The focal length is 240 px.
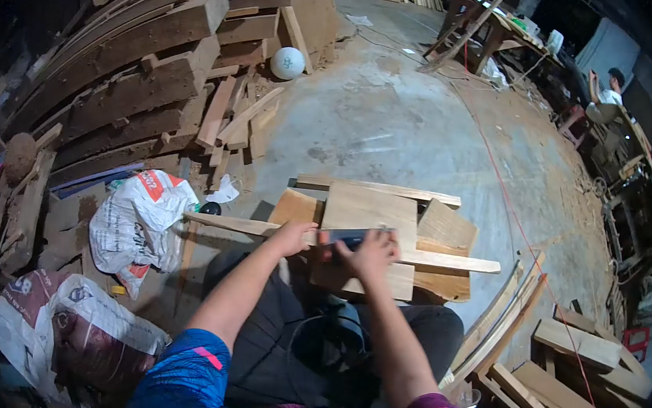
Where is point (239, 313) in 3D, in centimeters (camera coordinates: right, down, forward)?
(-14.9, 18.5, 36.2)

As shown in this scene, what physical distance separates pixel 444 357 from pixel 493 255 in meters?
0.62

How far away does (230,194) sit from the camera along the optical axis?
829 mm

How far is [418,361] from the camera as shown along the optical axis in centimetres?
33.1

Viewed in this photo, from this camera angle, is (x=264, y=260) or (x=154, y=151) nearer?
(x=264, y=260)

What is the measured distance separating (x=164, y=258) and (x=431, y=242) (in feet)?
2.87

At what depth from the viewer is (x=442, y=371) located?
1.423 ft

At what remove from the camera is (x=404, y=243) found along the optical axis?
2.168 feet

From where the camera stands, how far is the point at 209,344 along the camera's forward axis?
0.25m

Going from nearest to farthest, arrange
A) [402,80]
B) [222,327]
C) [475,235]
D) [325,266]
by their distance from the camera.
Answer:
[222,327], [325,266], [475,235], [402,80]

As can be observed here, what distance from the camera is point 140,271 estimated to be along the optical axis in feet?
2.05

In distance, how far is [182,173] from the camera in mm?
796

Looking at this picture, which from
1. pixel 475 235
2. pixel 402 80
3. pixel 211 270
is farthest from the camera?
pixel 402 80

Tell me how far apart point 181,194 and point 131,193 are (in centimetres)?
18.3

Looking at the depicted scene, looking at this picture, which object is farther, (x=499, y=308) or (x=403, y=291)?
(x=499, y=308)

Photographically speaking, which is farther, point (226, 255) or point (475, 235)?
point (475, 235)

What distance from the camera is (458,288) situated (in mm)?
658

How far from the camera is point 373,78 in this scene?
1251mm

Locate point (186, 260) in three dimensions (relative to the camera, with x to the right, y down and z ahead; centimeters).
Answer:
(-47.6, 18.7, 70.1)

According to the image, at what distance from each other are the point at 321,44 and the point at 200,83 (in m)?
0.86

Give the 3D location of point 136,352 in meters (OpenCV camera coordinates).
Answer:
(-0.587, 0.444, 0.451)

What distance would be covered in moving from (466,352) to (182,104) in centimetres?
132.1

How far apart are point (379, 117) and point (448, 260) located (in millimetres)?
737
